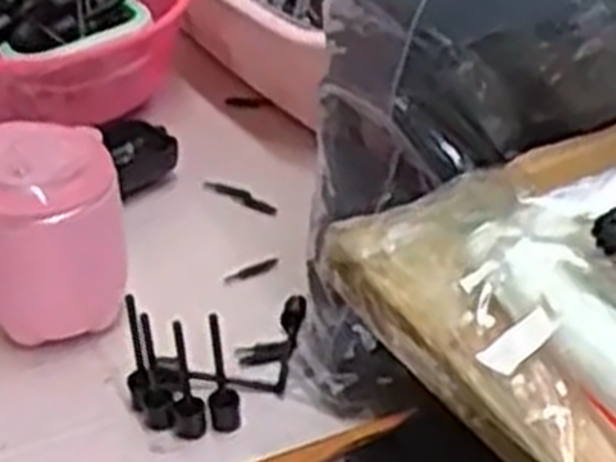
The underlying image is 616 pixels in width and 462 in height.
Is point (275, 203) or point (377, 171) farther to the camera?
point (275, 203)

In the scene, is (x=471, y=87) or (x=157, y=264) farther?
(x=157, y=264)

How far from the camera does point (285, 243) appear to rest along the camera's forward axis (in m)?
0.686

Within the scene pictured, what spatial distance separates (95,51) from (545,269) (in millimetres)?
424

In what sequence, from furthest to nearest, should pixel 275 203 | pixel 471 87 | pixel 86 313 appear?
pixel 275 203 > pixel 86 313 > pixel 471 87

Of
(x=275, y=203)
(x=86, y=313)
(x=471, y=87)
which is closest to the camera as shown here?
(x=471, y=87)

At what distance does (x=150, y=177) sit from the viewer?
0.731 metres

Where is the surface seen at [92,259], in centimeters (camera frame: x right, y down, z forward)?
(-10.5, 1.4, 58.8)

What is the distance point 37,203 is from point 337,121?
0.478 feet

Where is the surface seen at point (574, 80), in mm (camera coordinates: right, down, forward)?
(103, -58, 482)

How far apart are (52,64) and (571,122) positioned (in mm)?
356

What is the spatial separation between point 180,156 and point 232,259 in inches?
4.16

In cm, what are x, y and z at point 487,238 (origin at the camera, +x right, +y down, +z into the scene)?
(5.9, 0.3, 40.3)

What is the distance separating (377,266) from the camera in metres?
0.422

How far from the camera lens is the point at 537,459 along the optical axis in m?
0.344

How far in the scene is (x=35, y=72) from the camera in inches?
28.86

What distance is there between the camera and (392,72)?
492 millimetres

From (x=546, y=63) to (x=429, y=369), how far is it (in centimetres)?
15.5

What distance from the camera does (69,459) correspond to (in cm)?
55.0

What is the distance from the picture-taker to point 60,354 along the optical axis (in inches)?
23.92

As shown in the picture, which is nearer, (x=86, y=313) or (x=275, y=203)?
(x=86, y=313)

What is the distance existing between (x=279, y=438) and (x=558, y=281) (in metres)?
0.210

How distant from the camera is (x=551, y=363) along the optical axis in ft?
1.193
